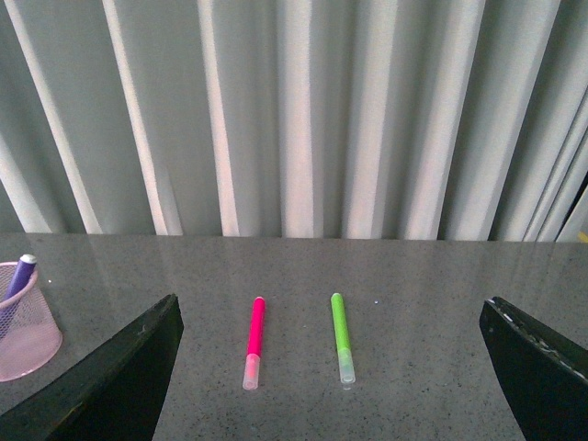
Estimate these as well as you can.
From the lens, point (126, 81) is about 21 in away.
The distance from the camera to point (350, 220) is 26 in.
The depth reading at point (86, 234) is 27 in.
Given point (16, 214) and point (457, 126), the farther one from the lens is point (16, 214).
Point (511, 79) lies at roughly 20 in from the camera.
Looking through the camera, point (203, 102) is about 23 in away.
